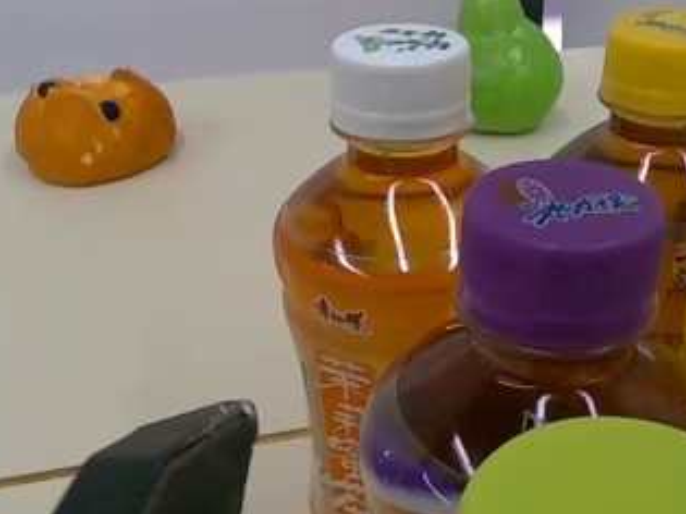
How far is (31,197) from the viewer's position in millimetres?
487

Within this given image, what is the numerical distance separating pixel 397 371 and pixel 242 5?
662 millimetres

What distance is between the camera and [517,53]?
1.652 feet

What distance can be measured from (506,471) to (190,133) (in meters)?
0.49

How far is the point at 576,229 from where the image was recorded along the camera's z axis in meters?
0.11

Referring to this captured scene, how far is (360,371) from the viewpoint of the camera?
0.19 metres

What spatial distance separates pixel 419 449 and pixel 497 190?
0.04 m

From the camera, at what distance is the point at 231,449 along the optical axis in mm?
93

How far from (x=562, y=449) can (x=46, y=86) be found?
46.3 cm

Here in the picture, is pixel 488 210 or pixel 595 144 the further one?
pixel 595 144

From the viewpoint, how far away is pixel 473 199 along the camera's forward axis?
0.12 metres

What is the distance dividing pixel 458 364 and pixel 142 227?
33.7 cm

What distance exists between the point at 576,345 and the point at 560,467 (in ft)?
0.14

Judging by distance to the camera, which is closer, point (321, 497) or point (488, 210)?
point (488, 210)

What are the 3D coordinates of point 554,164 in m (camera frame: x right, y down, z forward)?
(0.032, -0.014, 0.130)

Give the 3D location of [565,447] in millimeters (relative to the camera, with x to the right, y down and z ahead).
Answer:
(22, 19, 81)

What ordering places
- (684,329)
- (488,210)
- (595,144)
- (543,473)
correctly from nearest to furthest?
(543,473)
(488,210)
(684,329)
(595,144)

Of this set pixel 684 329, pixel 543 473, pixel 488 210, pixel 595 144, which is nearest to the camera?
pixel 543 473

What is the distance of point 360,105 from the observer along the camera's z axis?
180mm

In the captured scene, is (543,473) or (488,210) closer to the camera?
(543,473)

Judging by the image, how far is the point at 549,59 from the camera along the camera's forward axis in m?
0.51

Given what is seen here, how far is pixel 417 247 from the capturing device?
18.3 cm

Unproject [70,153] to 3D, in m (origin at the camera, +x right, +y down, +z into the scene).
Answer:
(-0.142, -0.053, 0.485)
